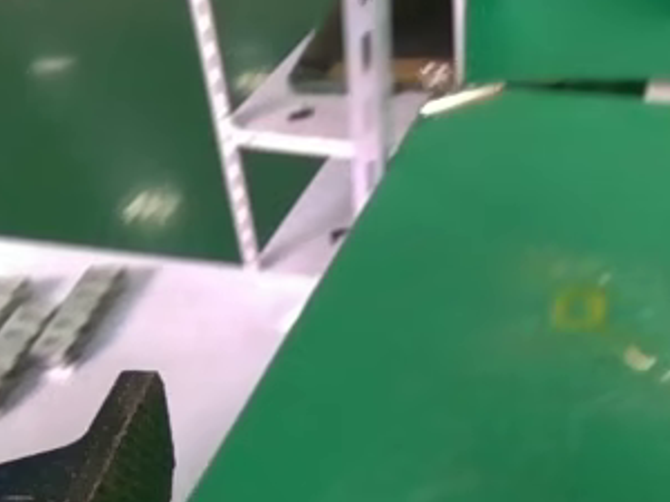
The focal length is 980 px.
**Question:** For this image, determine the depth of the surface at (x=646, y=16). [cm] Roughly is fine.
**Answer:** The surface at (x=646, y=16) lies at roughly 134 centimetres from the camera.

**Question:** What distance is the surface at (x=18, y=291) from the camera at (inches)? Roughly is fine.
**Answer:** The surface at (x=18, y=291) has a depth from the camera of 31 inches.

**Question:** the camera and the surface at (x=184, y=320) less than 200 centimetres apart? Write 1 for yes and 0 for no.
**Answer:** 1

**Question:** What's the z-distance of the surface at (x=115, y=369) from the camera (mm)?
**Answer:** The distance between the lens and the surface at (x=115, y=369) is 710 millimetres.

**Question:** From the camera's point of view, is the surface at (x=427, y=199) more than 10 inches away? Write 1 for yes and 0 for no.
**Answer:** 1

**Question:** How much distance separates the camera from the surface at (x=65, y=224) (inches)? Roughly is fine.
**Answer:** From where the picture was taken, the surface at (x=65, y=224) is about 90 inches away.

